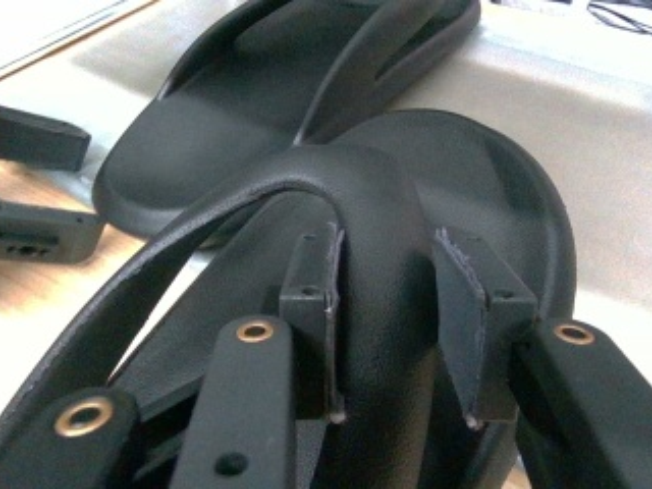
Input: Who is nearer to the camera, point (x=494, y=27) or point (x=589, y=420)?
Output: point (x=589, y=420)
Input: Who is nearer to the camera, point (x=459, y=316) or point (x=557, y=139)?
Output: point (x=459, y=316)
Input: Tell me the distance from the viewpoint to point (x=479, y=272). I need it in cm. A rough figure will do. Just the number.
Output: 8
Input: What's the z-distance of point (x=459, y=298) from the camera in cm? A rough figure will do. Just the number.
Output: 8
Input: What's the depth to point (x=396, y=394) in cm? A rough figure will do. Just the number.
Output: 8
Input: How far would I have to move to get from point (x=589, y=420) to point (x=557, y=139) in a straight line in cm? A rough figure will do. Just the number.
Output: 23
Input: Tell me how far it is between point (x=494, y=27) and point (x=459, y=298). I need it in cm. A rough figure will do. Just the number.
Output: 30
